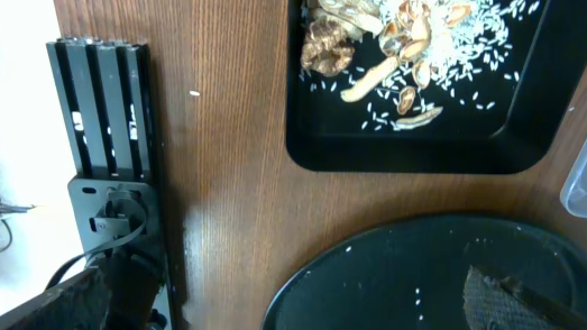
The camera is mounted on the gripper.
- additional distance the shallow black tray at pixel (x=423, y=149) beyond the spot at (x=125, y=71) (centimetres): 4.0
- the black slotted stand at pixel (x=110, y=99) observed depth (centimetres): 25.4
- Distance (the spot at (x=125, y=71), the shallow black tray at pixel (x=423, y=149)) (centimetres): 22.8
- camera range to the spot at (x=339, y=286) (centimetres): 37.2
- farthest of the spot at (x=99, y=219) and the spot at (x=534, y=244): spot at (x=534, y=244)
